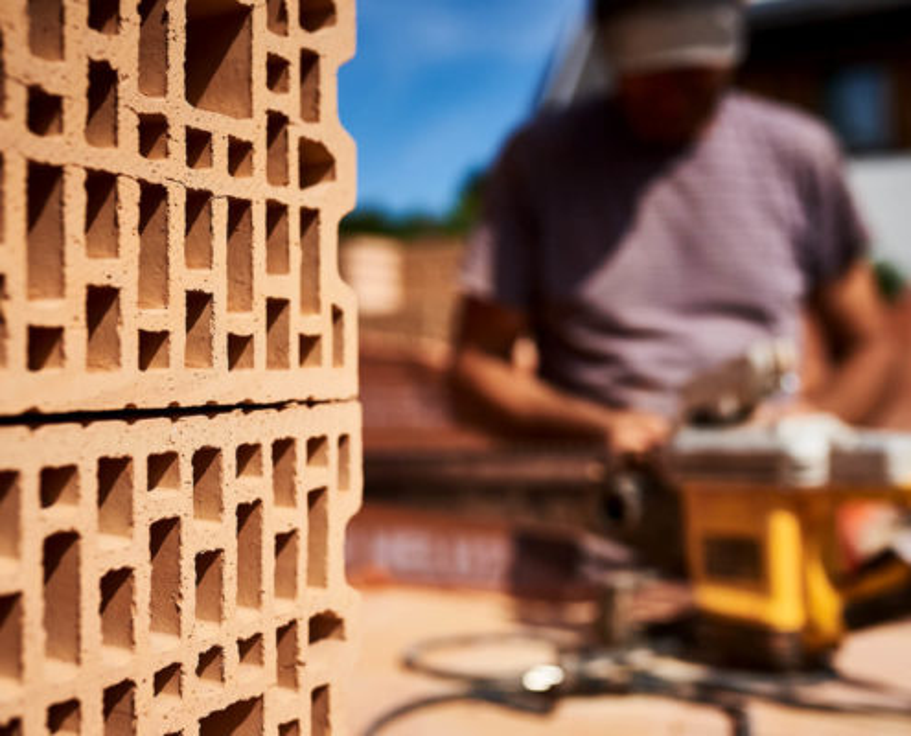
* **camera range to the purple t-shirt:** 2.02m.
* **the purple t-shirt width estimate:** 0.53m.
